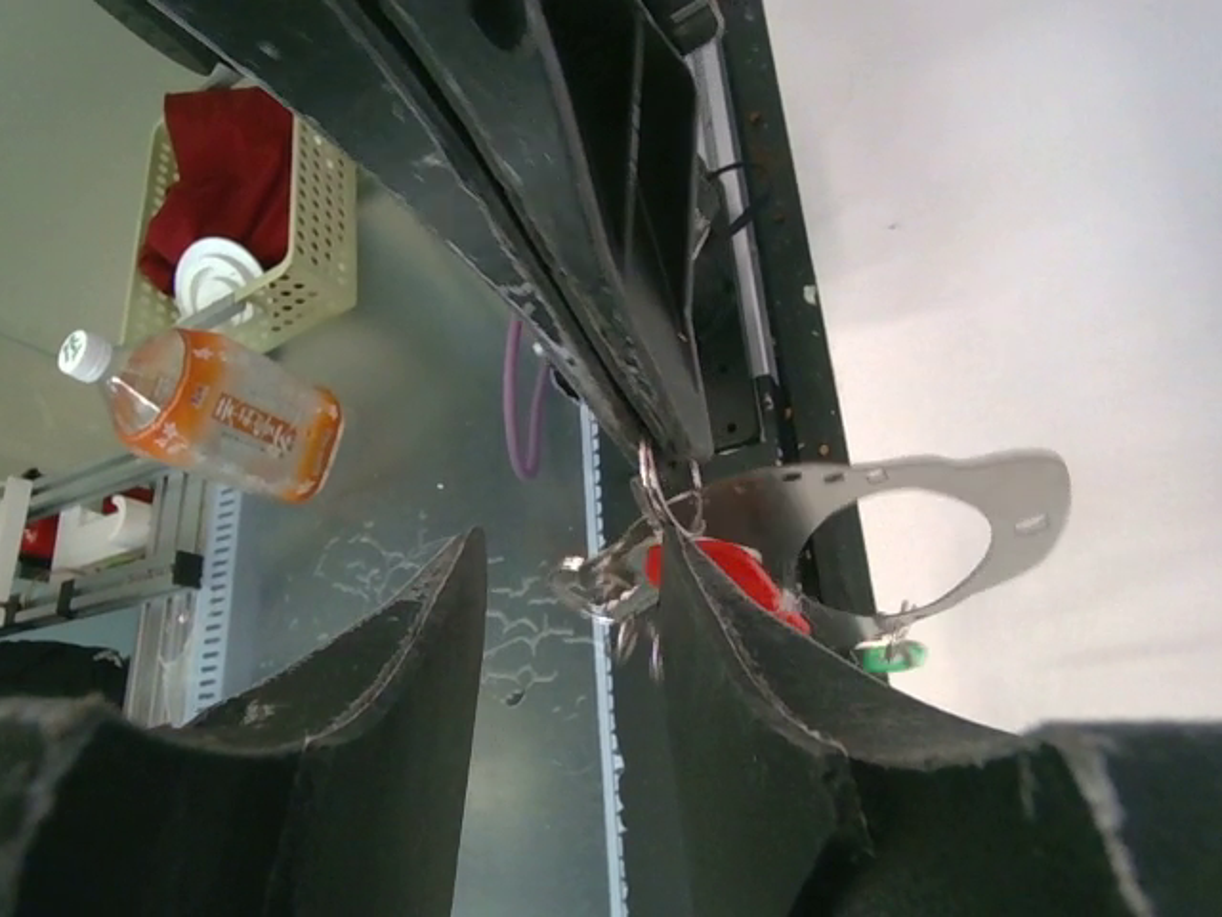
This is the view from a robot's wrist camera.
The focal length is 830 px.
How much jaw opening does the bottle require?
3.8 inches.
Determine the length of the bottle.
7.8 inches.
